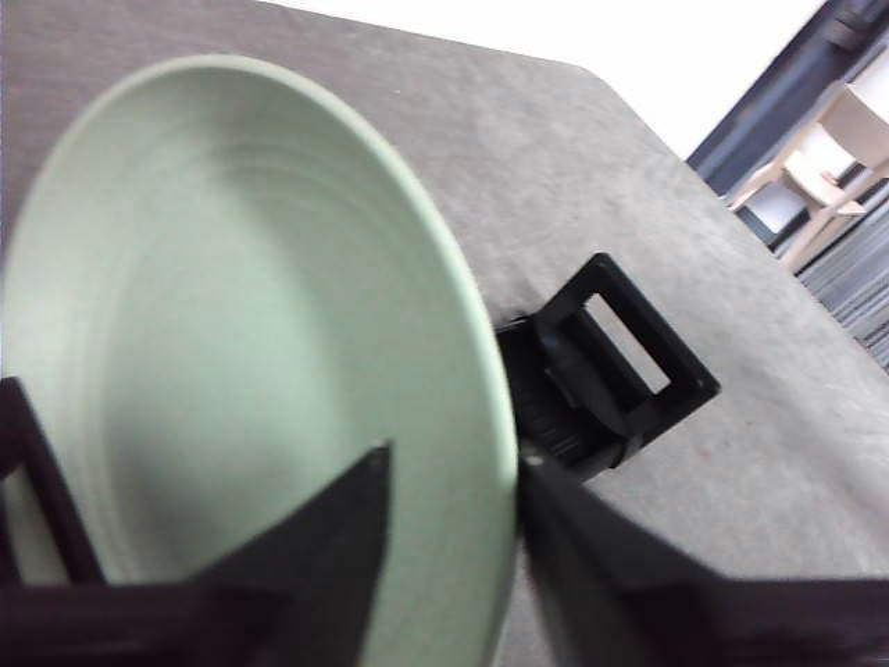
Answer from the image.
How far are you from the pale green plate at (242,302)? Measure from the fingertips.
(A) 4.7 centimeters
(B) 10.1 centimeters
(B) 10.1 centimeters
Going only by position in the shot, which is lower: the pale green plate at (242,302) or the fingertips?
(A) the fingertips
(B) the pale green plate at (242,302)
(A) the fingertips
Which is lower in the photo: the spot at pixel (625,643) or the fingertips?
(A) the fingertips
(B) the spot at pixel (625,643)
(B) the spot at pixel (625,643)
